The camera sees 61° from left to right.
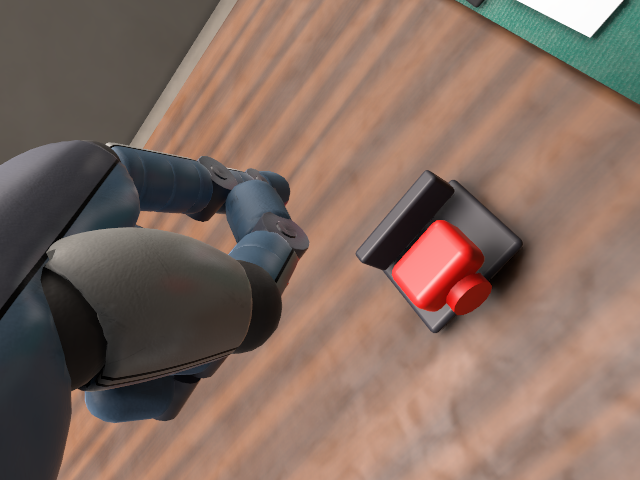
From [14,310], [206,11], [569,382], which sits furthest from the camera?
[206,11]

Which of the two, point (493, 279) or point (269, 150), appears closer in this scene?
point (493, 279)

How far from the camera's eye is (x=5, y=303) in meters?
0.065

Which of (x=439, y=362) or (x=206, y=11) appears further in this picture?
(x=206, y=11)

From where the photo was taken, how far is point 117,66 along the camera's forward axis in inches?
84.87

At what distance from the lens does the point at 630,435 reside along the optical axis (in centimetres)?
28.7

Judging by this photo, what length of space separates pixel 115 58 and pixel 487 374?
2.161m

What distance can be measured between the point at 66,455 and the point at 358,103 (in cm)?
55.5

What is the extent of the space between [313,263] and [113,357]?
15.52 inches

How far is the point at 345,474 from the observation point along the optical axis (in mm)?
397

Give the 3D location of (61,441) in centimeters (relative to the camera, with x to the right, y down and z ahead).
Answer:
(-3.3, 2.6, 6.9)

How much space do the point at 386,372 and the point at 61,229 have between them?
13.33 inches

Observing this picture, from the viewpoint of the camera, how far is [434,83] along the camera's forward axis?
1.418 ft

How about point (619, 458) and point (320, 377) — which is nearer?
point (619, 458)

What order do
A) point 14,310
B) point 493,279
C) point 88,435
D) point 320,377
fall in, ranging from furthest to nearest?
point 88,435
point 320,377
point 493,279
point 14,310

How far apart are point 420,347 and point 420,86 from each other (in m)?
0.210

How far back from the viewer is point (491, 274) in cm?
35.0

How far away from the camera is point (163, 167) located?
0.129m

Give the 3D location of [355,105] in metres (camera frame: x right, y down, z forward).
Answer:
(0.032, -0.121, 0.485)

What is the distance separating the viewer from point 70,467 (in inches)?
25.84

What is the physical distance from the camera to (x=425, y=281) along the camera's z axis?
0.322 m

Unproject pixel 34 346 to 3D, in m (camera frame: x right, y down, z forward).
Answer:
(-0.034, 0.013, 0.065)

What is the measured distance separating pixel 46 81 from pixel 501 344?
218.5 cm
